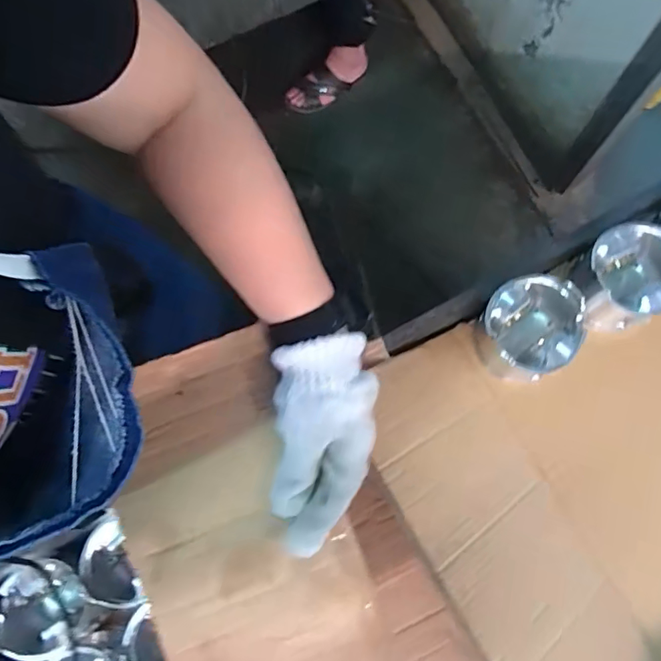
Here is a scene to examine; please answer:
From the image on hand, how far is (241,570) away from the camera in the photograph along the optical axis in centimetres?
36.3

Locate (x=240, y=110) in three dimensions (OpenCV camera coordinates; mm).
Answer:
(-56, -145, 328)

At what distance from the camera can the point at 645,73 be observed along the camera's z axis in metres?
0.850

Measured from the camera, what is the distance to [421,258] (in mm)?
1306

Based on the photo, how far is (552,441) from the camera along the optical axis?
583mm

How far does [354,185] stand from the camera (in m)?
1.301

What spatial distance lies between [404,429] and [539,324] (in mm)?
212

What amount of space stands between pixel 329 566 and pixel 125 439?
199 mm

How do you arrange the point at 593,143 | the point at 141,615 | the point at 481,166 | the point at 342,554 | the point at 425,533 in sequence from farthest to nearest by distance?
the point at 481,166 > the point at 593,143 > the point at 141,615 > the point at 425,533 > the point at 342,554

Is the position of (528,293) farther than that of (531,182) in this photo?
No

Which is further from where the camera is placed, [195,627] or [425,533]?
[425,533]

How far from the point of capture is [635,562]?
0.512 meters

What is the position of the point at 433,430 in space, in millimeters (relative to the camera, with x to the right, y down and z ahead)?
(122, 115, 531)

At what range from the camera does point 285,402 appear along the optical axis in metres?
0.340

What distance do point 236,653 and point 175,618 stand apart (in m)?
0.052

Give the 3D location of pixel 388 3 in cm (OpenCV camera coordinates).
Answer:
(19.4, -101.8, 150.2)

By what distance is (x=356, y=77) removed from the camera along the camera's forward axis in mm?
1348

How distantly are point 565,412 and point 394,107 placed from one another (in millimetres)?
1043

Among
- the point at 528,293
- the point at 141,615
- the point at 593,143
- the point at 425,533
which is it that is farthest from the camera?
the point at 593,143

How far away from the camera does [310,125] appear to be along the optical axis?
4.411 feet

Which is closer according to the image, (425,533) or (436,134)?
(425,533)

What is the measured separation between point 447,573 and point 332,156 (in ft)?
3.648

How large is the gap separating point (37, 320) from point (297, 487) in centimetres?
19.4
